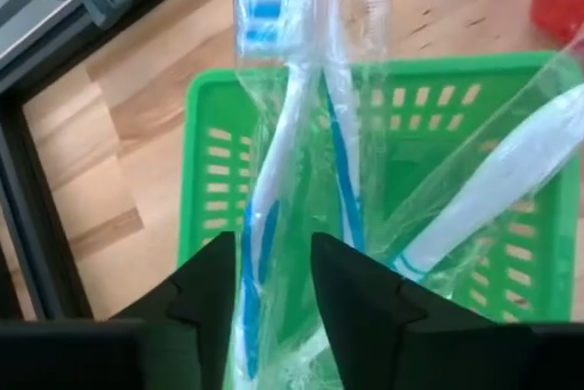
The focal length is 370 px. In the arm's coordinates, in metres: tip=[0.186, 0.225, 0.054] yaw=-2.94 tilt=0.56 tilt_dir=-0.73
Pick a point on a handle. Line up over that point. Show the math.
Handle: pixel (266, 225)
Spot straight below the gripper: (276, 252)
Gap right in the picture ≈ -0.002 m
Gap up in the picture ≈ 0.007 m
Picture right, in the arm's axes = (cos(yaw), sin(yaw)) = (cos(-2.94), sin(-2.94)) = (-0.980, -0.200)
Picture up, in the arm's axes = (-sin(yaw), cos(yaw)) = (0.200, -0.980)
Move = gap right × picture right + gap up × picture up = -0.002 × (-0.980, -0.200) + 0.007 × (0.200, -0.980) = (0.003, -0.006) m
New position = tip + move = (0.186, 0.225) + (0.003, -0.006) = (0.189, 0.219) m
Distance to move = √(0.003² + (-0.006)²) = 0.007 m
Already lined up (within 0.02 m)? 0.007 < 0.02, so yes
